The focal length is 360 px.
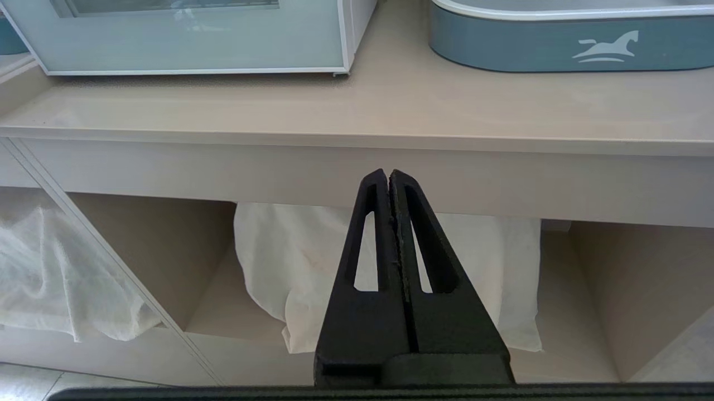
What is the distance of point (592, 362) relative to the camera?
633mm

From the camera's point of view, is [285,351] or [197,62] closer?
[197,62]

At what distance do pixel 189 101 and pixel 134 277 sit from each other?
373 millimetres

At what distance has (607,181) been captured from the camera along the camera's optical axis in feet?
1.041

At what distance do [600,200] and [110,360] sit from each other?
3.729 ft

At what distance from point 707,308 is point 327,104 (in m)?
0.534

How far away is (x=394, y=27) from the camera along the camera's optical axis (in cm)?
48.9

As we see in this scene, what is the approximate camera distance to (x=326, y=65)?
37.1cm

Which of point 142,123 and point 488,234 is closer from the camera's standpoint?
point 142,123

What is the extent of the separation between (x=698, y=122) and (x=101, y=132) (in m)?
0.546

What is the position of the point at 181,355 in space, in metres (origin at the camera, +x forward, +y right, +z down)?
(0.824, -0.402, 0.357)

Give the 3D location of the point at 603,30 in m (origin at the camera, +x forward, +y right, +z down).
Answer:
(0.337, 0.236, -0.162)

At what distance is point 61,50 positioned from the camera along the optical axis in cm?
40.7

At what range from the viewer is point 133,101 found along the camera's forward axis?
0.393 m

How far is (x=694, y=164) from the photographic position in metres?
0.293

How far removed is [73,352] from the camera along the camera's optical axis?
0.927 meters

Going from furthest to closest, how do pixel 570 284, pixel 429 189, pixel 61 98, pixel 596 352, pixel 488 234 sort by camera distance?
pixel 570 284, pixel 596 352, pixel 488 234, pixel 61 98, pixel 429 189

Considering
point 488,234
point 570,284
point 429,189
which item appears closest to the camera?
point 429,189

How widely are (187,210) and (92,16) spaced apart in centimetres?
41.2

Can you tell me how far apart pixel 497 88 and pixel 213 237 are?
68.5 centimetres

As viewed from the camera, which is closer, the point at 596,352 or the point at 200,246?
the point at 596,352

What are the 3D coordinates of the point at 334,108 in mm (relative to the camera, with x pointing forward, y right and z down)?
(351, -21, -91)

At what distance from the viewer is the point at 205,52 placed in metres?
0.384
